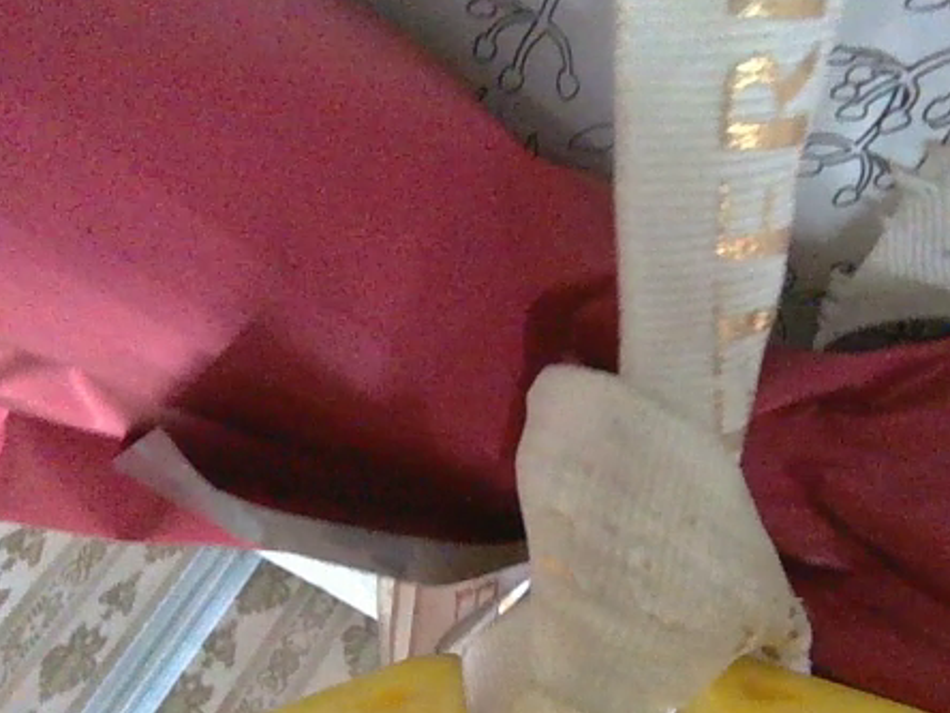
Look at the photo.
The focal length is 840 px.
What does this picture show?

A close-up of a cream ribbed ribbon with shiny gold lettering, knotted around gathered red material, with patterned surfaces behind and yellow at the bottom edge.

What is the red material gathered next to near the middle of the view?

The knot of a cream ribbon

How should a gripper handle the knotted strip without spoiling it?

Pinch it gently at the knot and avoid pulling hard, so that it neither tightens nor frays.

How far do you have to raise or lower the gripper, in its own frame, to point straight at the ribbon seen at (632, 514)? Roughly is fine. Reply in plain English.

Target offset 3 centimetres up.

